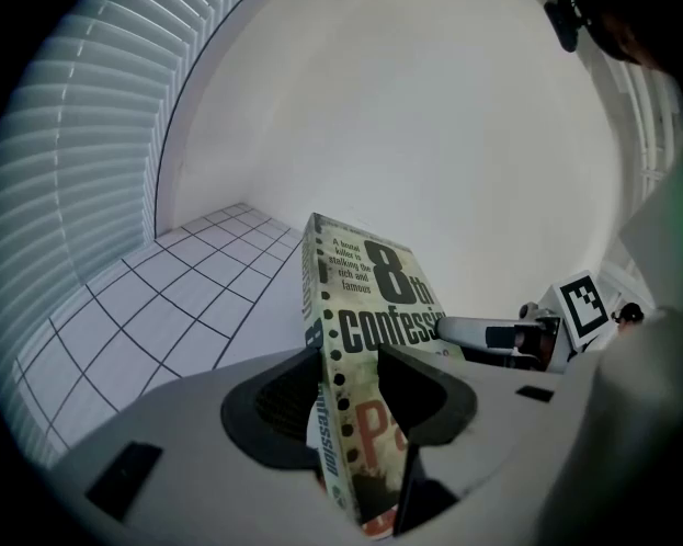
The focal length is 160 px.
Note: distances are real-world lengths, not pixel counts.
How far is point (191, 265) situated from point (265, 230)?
220 millimetres

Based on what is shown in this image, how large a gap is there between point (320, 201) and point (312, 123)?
0.717 ft

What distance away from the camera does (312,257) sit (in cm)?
12.1

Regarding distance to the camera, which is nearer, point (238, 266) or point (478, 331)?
point (478, 331)

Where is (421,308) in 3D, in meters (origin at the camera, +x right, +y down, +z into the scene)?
(0.076, 0.034, 0.146)

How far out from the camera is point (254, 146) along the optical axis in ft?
1.144

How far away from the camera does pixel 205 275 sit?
0.215 metres

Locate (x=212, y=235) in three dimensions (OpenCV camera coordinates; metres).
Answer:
(-0.263, -0.075, 0.283)

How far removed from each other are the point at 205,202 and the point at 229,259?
173 millimetres

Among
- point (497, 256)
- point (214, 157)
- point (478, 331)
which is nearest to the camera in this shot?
point (478, 331)

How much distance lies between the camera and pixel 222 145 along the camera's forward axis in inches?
9.53

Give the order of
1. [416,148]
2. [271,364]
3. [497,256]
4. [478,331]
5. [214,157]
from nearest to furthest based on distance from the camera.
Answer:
[271,364] < [478,331] < [214,157] < [416,148] < [497,256]

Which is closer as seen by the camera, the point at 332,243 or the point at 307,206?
the point at 332,243

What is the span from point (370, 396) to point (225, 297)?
8.88 inches

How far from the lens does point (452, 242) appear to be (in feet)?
1.636

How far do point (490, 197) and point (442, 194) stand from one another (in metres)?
0.195

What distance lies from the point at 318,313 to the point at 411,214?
47.0cm

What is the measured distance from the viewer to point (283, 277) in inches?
12.22

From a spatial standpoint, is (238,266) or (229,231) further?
(229,231)

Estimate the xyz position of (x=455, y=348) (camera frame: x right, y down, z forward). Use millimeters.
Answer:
(121, 81, 147)

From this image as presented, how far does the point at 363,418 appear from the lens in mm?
82

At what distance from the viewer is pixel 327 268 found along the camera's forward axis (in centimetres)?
12.0

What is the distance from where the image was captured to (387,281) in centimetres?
14.1
